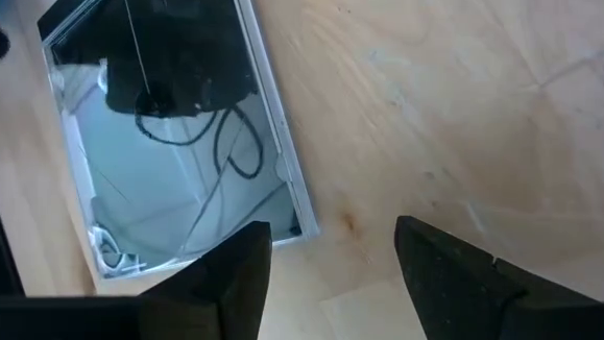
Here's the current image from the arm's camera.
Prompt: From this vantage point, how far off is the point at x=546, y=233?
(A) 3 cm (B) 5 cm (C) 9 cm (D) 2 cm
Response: C

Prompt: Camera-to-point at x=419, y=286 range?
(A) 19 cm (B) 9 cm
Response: B

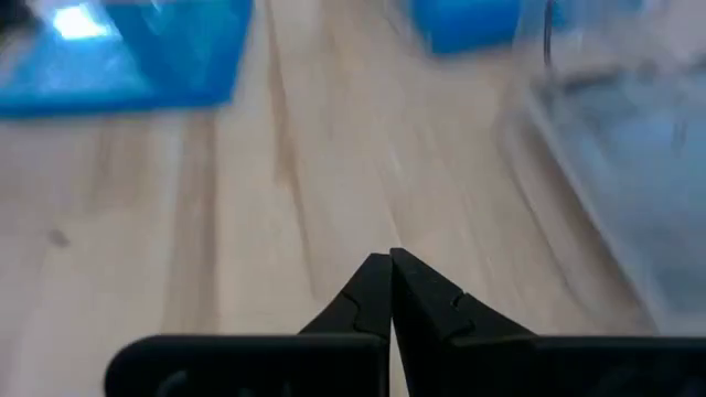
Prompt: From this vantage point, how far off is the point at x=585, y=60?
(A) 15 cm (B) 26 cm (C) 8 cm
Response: B

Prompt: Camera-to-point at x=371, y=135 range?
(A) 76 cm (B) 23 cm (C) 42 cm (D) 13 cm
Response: B

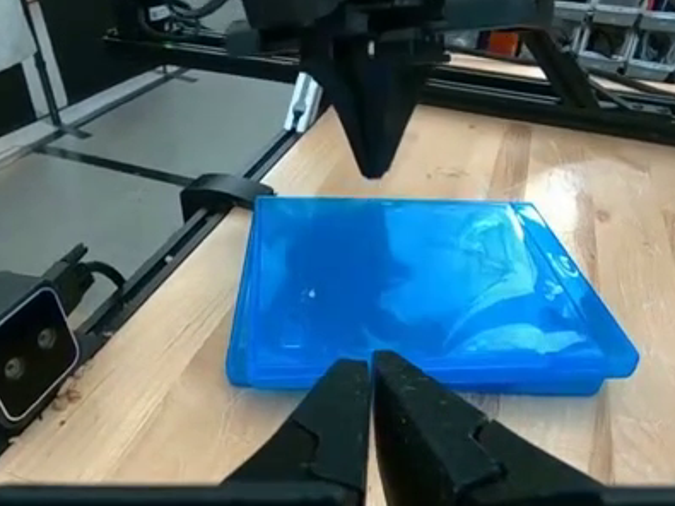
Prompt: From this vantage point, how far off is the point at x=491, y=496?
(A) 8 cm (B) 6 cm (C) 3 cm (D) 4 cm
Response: B

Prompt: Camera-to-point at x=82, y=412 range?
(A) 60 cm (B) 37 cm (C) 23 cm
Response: C

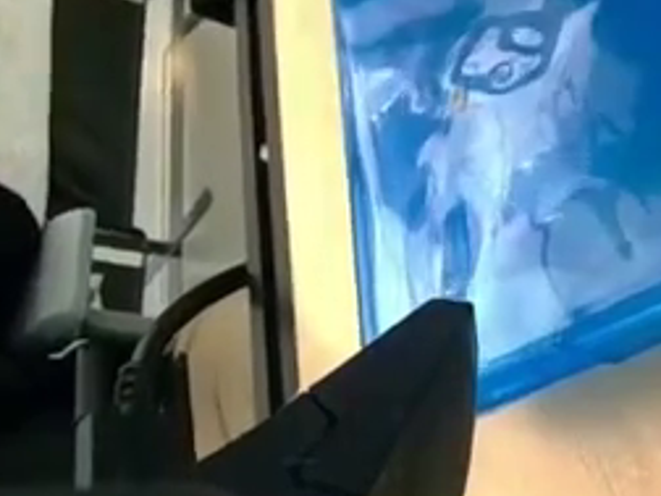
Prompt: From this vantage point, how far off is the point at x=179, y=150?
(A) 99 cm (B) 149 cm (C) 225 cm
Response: C

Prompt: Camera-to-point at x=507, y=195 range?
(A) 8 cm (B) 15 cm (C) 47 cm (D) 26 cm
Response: B

